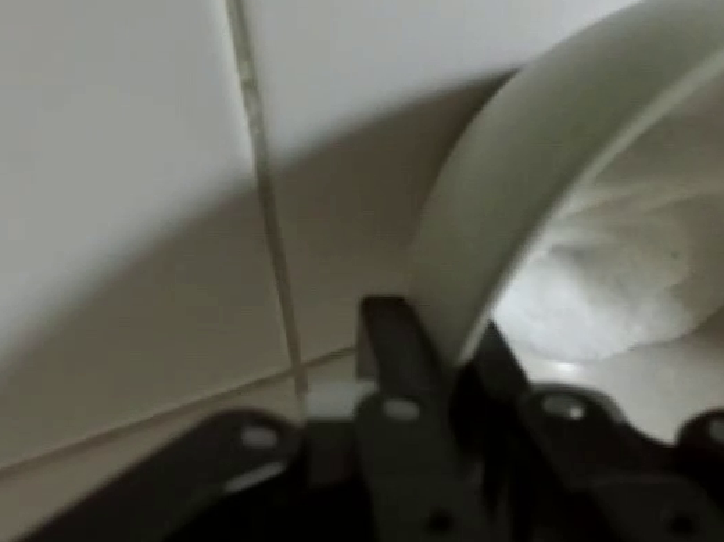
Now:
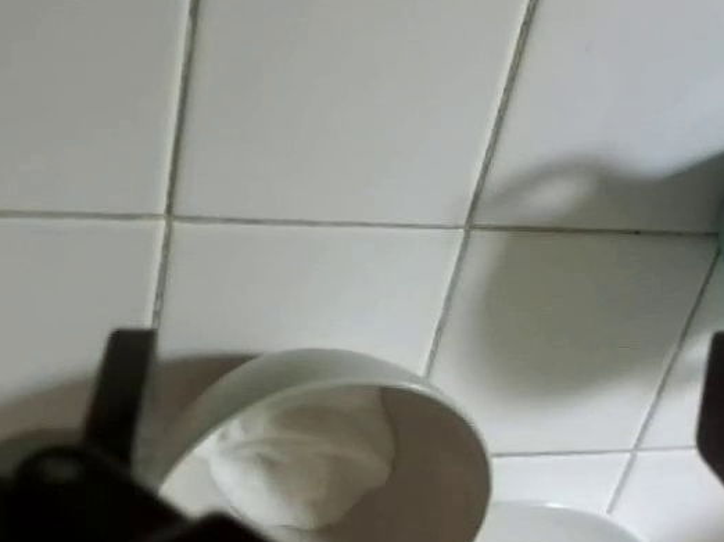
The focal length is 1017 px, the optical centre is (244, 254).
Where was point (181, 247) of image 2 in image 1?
out of view
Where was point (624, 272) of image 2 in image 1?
out of view
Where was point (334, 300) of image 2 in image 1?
out of view
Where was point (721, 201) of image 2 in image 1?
out of view
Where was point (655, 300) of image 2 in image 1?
out of view
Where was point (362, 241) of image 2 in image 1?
out of view
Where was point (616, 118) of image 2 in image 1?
out of view
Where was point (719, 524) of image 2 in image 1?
out of view
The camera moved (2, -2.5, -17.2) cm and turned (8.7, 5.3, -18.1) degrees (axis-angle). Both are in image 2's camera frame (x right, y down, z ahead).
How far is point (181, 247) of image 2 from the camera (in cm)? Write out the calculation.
In image 1: out of view, so can't triangulate
Depth by eye ≈ 34.6 cm
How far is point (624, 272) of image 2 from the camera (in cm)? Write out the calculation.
In image 1: out of view, so can't triangulate
Depth by eye ≈ 39.5 cm
